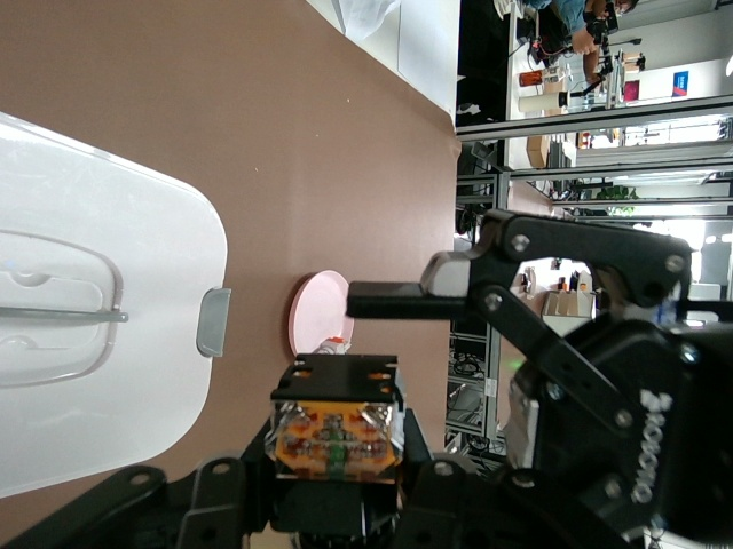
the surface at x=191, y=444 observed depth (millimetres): 582
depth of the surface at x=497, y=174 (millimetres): 1987
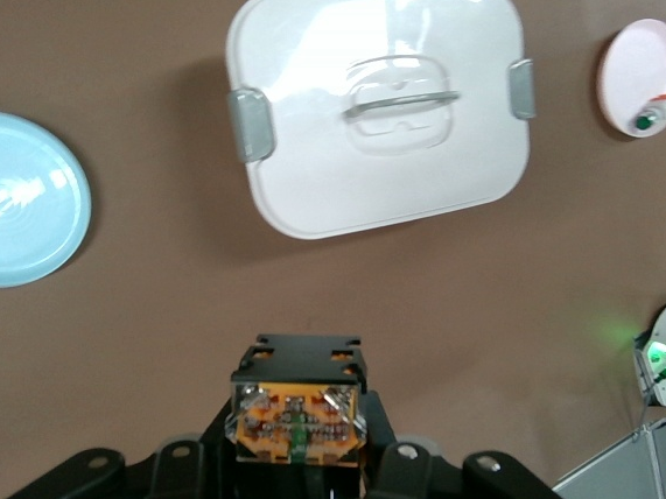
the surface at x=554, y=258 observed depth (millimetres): 758
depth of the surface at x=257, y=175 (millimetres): 432
